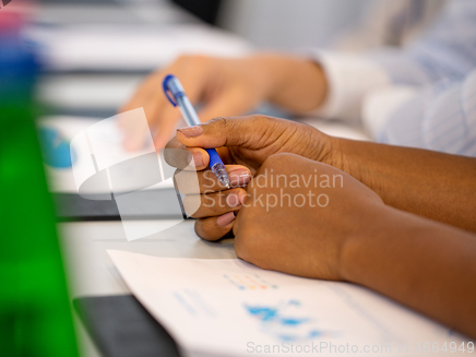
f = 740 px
Which is the more faraway one, the blue pen or the document on table @ 272,312? The blue pen
How far is the document on table @ 272,312 to the spot at 206,190? A rough figure will do. Say it as you would aloud. One hundred thirty-two millimetres
When you look at this photo, can you tell me which of the two, the spot at 376,280 or the white cuff @ 348,83, is positioned farther away from the camera that took it? The white cuff @ 348,83
How far does the camera sit from the spot at 235,216? A rough figure will do. Say it as you would aloud. Five hundred eighty-seven millimetres
depth of the spot at 206,190
A rough figure will do. Say it as you would aloud. Five hundred ninety-four millimetres
Checking: how far is the white cuff @ 348,83 from the blue pen @ 193,120? A rough figure will do. Say it as you would aloud. Three hundred ninety-one millimetres
How far off is the spot at 353,189 from whoever took this picture? A rough figure will do. Say it as you would aloud. Five hundred fifty-eight millimetres
